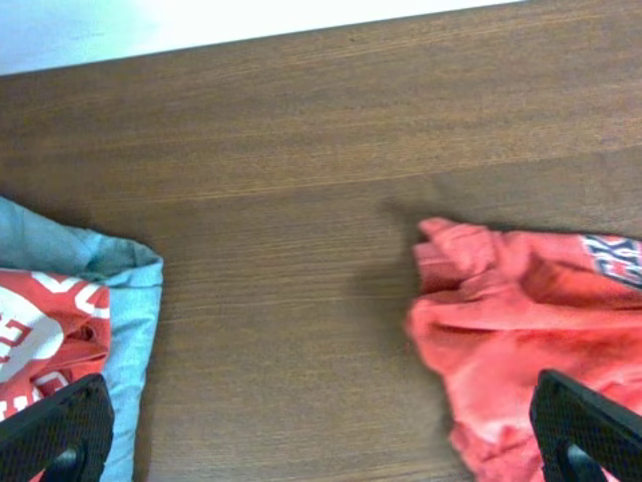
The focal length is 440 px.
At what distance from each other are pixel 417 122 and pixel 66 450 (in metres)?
0.371

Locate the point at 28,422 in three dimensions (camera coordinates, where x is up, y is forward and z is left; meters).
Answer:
(-0.030, 0.071, 0.048)

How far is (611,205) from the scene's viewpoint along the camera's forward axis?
1.227 feet

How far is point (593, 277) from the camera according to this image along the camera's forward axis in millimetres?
347

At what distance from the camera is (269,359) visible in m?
0.381

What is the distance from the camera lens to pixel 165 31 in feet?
1.275

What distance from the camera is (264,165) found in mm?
399

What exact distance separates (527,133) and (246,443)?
0.369 meters

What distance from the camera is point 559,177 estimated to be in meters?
0.379

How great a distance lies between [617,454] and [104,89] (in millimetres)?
468

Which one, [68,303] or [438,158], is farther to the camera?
[438,158]

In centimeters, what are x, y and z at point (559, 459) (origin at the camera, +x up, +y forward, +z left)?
(-4.3, 8.4, -4.7)

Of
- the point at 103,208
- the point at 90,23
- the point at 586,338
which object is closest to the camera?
the point at 586,338

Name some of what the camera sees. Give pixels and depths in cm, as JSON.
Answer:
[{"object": "grey-blue garment", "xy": [96, 268], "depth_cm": 36.8}]

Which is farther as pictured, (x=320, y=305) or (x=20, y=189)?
(x=20, y=189)

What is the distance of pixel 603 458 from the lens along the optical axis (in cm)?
7.1

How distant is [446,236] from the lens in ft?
1.187

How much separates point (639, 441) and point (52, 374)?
328mm
